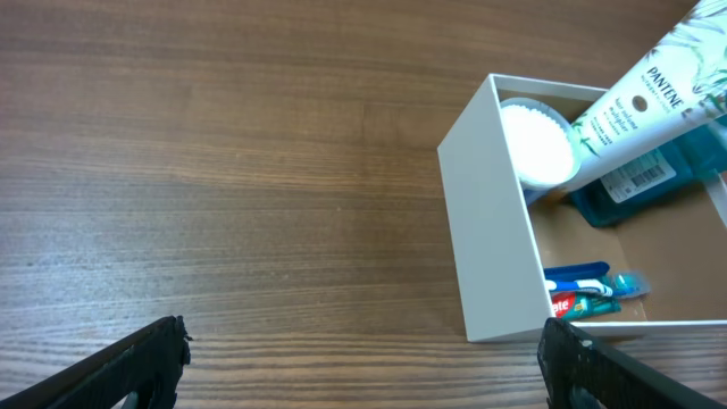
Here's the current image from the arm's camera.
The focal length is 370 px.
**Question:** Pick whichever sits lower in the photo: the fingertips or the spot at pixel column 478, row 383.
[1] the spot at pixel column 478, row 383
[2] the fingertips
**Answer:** 1

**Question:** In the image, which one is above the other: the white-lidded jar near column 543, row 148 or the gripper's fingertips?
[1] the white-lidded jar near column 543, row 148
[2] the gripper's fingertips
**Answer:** 1

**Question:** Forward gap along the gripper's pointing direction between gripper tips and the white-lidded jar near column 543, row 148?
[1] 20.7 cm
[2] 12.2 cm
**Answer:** 1

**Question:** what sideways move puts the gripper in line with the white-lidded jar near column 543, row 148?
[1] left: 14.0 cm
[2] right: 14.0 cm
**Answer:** 2

